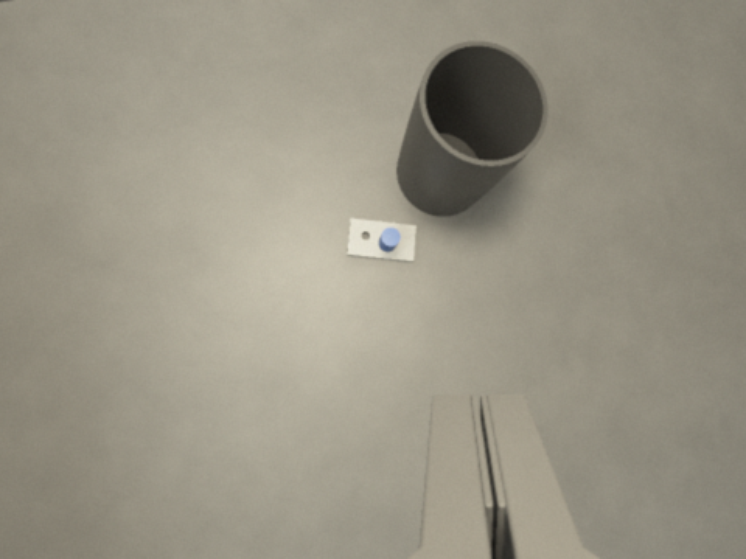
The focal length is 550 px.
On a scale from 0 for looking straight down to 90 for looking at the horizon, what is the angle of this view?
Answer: 11 deg
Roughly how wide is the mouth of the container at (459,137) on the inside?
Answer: 9.9 cm
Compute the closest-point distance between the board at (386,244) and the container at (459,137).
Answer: 1.9 cm
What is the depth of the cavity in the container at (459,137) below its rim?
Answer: 16.1 cm
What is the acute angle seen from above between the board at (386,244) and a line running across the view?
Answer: 5 deg
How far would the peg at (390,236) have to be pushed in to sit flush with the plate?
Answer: 2.9 cm
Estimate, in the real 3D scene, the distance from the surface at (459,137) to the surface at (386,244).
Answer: 15.9 cm
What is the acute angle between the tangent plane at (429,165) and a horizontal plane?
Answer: 89 deg
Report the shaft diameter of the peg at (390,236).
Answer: 1.9 cm
